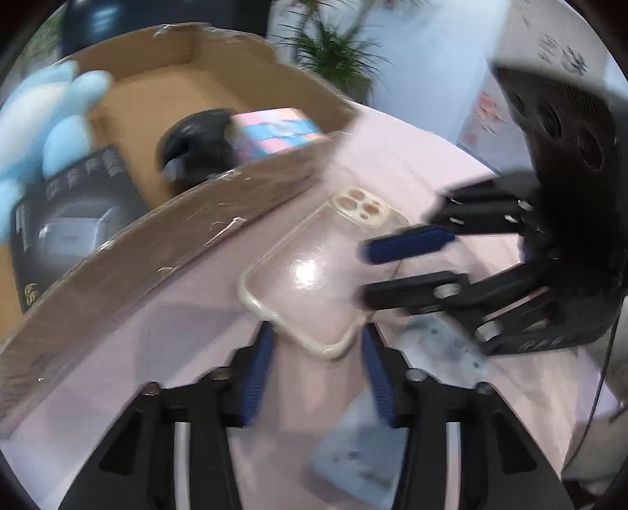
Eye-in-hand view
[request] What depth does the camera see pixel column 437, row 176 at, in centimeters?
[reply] 29.7 cm
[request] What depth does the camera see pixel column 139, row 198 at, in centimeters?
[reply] 10.7 cm
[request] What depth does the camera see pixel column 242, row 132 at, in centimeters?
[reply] 13.9 cm
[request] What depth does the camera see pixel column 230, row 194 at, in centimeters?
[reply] 11.1 cm
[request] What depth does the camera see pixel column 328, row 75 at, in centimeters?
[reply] 110.9 cm
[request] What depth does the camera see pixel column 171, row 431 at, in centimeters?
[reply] 5.8 cm
